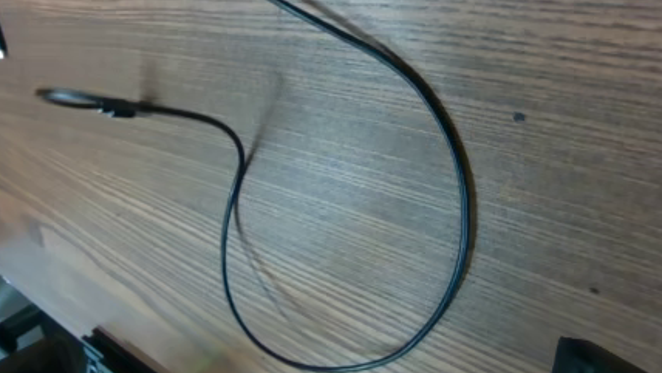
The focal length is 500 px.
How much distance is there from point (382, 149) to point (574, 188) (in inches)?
3.03

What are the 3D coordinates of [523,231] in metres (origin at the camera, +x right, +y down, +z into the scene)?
(0.073, 0.017, 0.193)

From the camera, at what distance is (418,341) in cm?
25.0

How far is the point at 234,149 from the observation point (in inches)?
11.01

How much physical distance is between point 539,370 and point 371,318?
85mm

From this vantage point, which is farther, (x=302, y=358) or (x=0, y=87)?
(x=0, y=87)

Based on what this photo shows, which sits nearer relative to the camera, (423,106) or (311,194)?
(423,106)

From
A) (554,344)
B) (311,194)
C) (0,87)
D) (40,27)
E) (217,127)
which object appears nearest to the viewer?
(554,344)

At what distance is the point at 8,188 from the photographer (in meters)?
0.56

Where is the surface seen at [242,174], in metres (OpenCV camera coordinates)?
(-0.051, -0.007, 0.284)

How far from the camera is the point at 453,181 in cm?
20.2

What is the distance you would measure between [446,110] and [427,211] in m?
0.05

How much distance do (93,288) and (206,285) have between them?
225mm

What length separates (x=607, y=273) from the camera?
17.9 cm

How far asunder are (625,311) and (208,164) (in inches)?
8.83

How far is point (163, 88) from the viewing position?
0.30m

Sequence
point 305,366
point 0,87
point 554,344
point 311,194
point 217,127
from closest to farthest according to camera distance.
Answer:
point 554,344, point 311,194, point 217,127, point 305,366, point 0,87

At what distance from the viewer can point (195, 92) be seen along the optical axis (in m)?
0.28

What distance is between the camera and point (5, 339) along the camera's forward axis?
1489 millimetres

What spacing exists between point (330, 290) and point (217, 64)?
136 millimetres

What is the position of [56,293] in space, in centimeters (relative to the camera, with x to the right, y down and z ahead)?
(-34.0, 13.2, 61.3)

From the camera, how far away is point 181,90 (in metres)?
0.29

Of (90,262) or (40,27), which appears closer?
(40,27)
